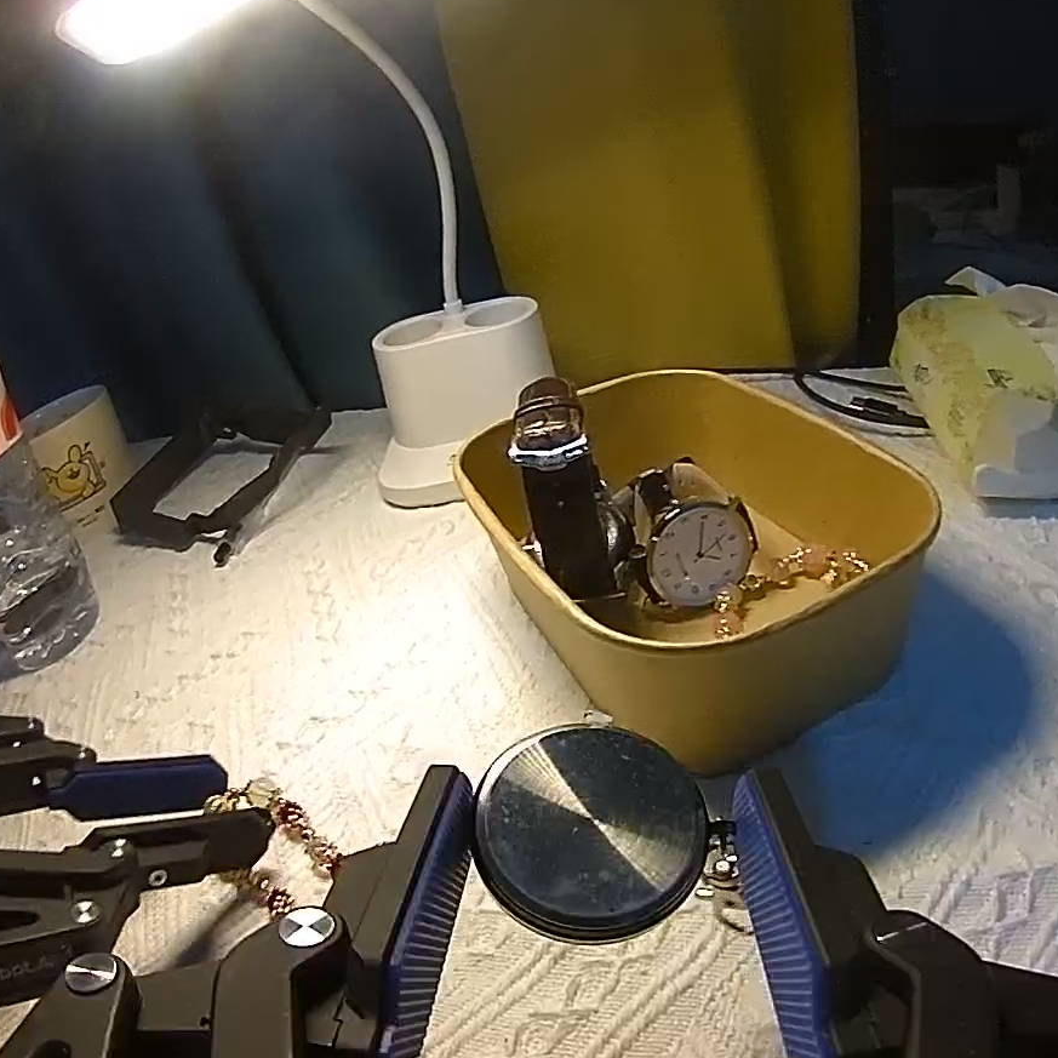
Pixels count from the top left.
Operator: Is the tissue pack most distant from the right or left edge of the photo?
Robot: left
Operator: Does nudging the tissue pack toward the left edge of the picture mean closing in on the mug sideways?
Robot: yes
Operator: Splitting the image down the middle, would the right piece hold more or less of the mug than the left piece?
Robot: less
